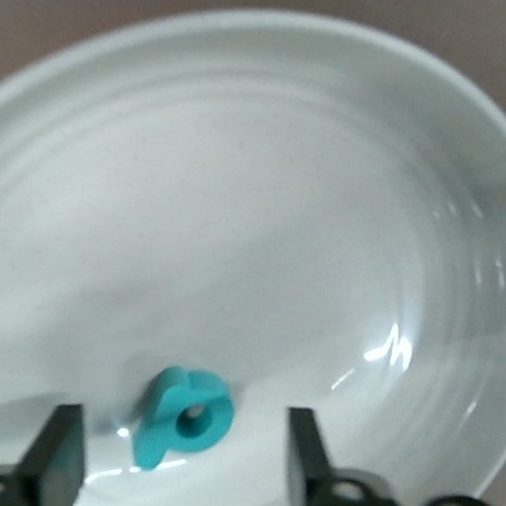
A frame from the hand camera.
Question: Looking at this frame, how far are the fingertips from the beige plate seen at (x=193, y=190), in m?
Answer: 0.070 m

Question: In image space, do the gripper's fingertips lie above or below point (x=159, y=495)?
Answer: above

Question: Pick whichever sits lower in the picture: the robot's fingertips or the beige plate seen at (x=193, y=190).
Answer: the robot's fingertips

